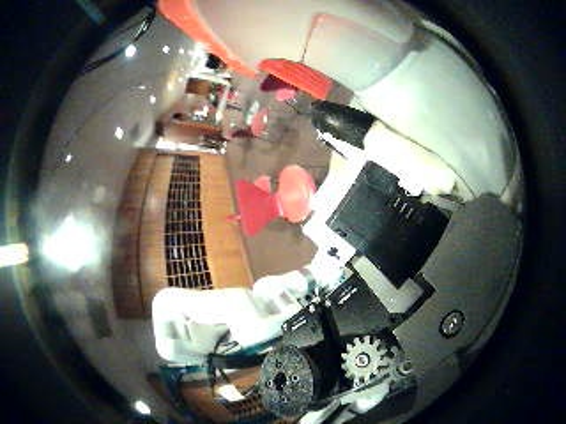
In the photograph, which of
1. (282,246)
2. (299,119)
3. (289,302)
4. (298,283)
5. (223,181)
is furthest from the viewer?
(223,181)

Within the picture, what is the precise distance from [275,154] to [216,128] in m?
2.99

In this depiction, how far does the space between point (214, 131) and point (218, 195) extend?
7.026ft

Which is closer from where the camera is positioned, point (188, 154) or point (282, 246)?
point (282, 246)

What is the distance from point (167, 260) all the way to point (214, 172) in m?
2.49

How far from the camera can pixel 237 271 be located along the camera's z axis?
8.321ft

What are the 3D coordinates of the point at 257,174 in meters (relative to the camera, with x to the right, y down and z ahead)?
(-0.407, -0.636, 2.317)

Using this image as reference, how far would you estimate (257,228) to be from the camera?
3.257 ft

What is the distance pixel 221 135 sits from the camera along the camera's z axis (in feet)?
11.96

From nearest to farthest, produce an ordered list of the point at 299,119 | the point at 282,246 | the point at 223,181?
1. the point at 299,119
2. the point at 282,246
3. the point at 223,181

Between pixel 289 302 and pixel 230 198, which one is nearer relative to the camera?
pixel 289 302

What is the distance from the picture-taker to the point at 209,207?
287.1cm

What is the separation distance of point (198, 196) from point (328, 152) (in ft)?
9.60

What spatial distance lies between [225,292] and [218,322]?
72 mm

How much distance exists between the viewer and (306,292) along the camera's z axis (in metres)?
0.41

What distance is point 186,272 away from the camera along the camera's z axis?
81.12 inches

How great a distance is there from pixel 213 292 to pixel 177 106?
5.47 metres

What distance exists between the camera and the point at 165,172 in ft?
8.47

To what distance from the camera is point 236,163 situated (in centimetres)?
315.8

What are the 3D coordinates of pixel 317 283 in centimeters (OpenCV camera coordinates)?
(13.8, 27.5, 44.6)

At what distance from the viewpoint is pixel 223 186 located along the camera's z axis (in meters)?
3.32

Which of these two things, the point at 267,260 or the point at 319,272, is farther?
the point at 267,260

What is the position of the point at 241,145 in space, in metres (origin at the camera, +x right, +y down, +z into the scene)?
(-0.934, -1.543, 2.960)
